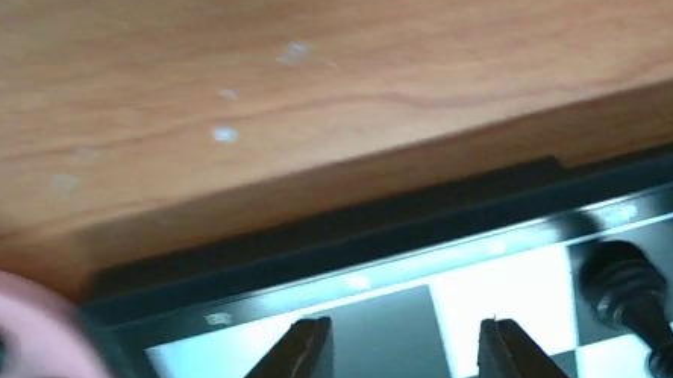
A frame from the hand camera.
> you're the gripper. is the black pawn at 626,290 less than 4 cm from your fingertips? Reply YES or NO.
NO
